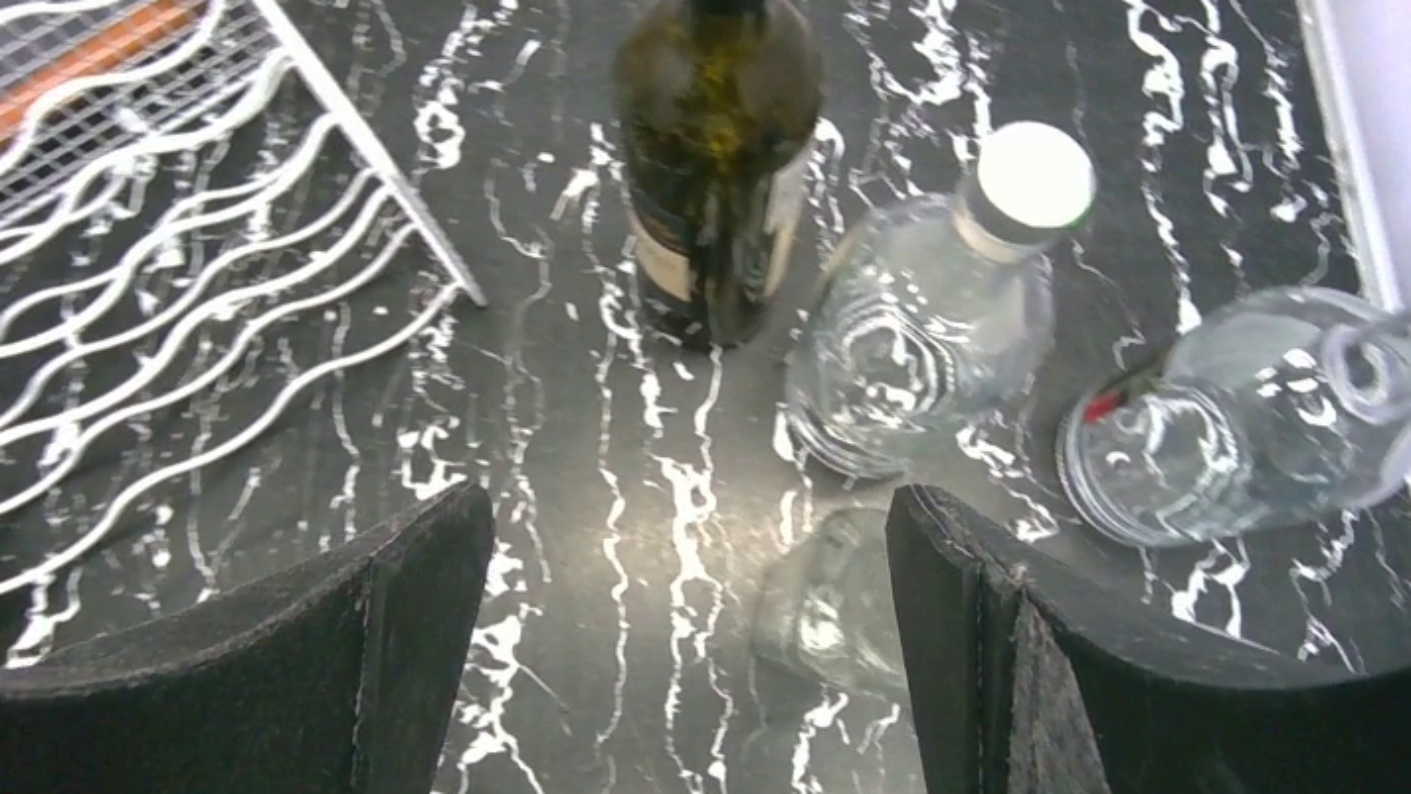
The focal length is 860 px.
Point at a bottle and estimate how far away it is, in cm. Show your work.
Pixel: (1261, 432)
Opposite edges: (1301, 288), (1343, 507)
Size in pixels = √((1343 − 1301)² + (507 − 288)²) = 223 px
Real size ≈ 8.4 cm
Depth = focal length × real size / size in pixels = 860 × 8.4 / 223 = 32.4 cm
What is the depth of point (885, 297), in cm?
30.7
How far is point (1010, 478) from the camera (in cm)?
45.6
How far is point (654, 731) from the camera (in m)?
0.41
